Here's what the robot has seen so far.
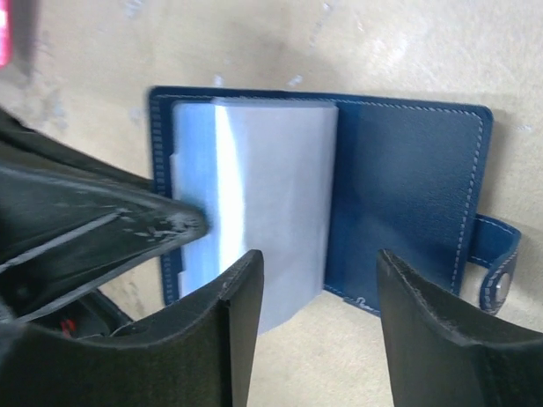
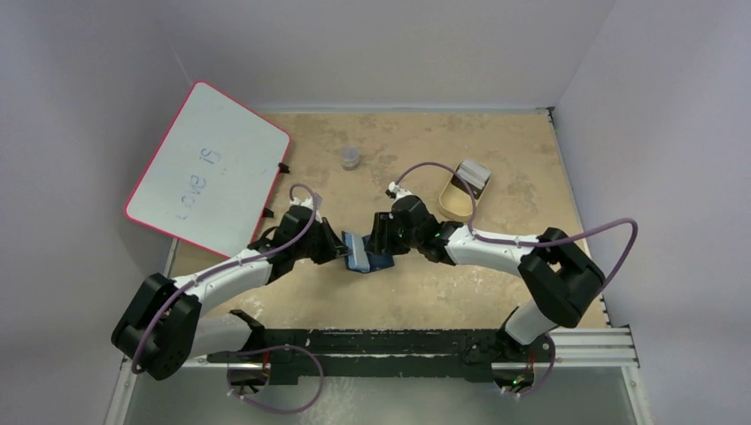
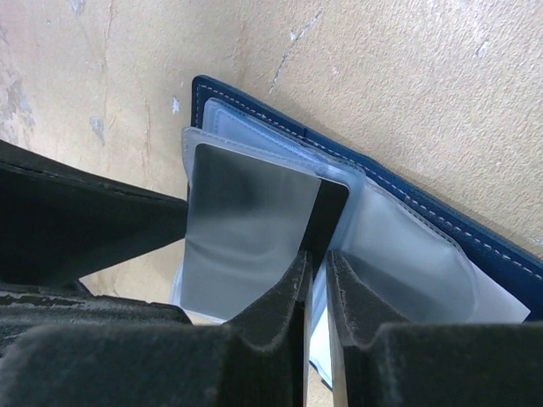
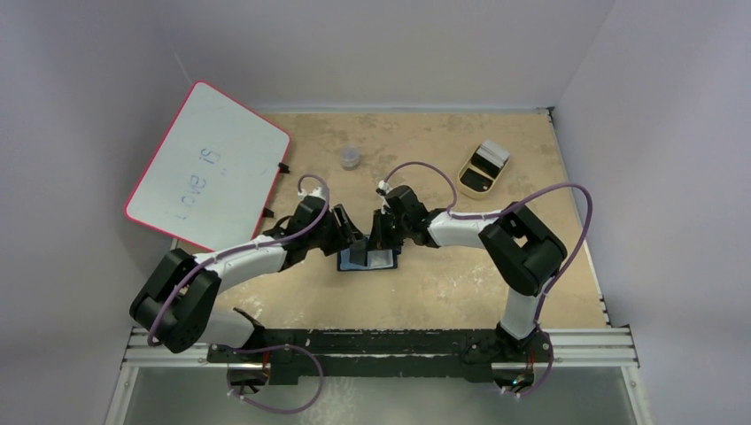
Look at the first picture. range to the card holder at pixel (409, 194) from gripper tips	5 cm
